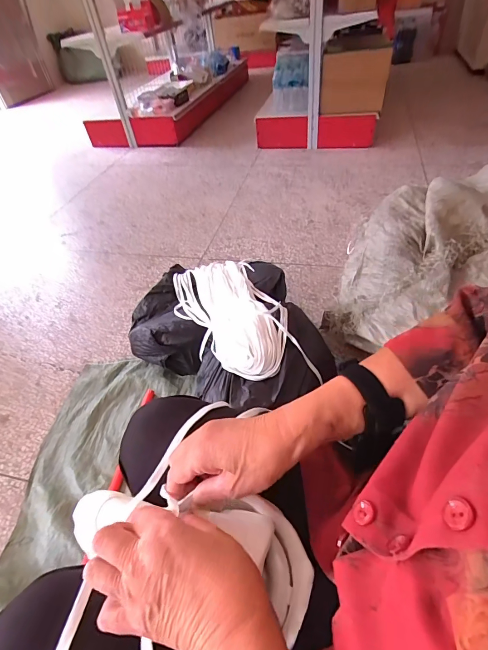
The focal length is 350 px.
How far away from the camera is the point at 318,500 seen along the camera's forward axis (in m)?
0.346

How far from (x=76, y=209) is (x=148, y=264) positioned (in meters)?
0.725

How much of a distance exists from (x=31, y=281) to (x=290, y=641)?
165.5 centimetres

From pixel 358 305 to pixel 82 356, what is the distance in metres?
0.873

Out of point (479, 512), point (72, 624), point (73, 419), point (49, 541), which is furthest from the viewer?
point (73, 419)

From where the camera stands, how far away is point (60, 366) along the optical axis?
1128mm

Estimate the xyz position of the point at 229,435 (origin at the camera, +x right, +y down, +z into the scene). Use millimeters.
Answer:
(-13, 98, 311)

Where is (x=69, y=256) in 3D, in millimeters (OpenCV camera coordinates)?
(-813, -317, 1632)

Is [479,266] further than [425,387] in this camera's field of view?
Yes

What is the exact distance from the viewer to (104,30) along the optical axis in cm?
218.0

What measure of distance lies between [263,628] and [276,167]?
2.425 metres

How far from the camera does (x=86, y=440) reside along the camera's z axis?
91.7cm

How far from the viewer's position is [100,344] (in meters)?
1.191

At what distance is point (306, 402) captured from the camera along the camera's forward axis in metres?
0.314

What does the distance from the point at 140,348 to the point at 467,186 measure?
0.955 meters

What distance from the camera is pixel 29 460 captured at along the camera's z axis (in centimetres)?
90.5

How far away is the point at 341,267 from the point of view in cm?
139.9

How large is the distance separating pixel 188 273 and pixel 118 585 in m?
0.950

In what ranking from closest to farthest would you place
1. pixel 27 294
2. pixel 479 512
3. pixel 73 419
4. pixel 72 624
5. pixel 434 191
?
1. pixel 479 512
2. pixel 72 624
3. pixel 434 191
4. pixel 73 419
5. pixel 27 294

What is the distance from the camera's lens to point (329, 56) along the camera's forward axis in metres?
2.138

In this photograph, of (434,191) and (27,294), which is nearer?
(434,191)

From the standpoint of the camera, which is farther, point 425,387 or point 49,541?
point 49,541

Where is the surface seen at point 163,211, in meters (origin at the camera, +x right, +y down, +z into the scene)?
(-0.429, -0.604, 1.860)
